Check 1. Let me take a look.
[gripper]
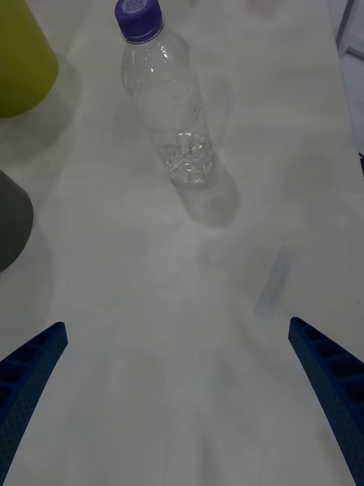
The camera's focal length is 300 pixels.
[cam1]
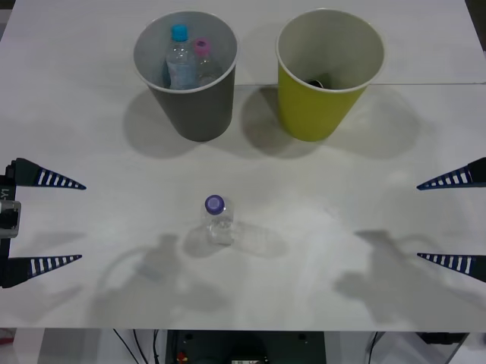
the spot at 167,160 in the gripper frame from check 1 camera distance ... 33.4 cm
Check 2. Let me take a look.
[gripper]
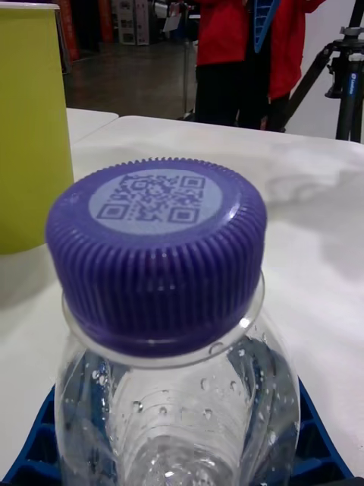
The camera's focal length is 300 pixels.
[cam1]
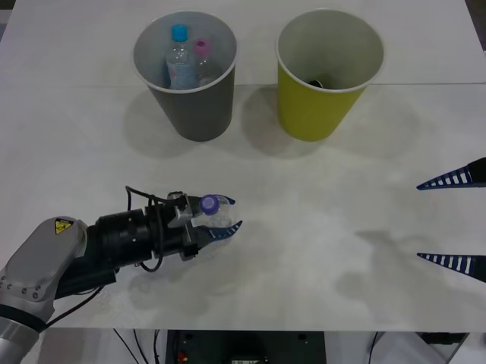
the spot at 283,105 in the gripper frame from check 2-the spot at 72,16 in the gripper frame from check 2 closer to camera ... The spot at 283,105 in the gripper frame from check 2
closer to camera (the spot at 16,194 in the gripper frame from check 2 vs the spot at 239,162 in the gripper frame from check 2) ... The spot at 16,194 in the gripper frame from check 2
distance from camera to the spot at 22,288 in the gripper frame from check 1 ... 38.9 cm
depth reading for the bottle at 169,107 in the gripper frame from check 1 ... 25.3 cm
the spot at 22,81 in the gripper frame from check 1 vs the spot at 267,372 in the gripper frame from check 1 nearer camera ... The spot at 267,372 in the gripper frame from check 1
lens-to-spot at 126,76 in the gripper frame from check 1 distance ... 23.6 cm
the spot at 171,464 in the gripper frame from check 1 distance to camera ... 29.4 cm
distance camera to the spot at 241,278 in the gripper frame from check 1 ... 33.2 cm
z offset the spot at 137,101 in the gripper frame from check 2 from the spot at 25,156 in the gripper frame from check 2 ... 301.2 cm
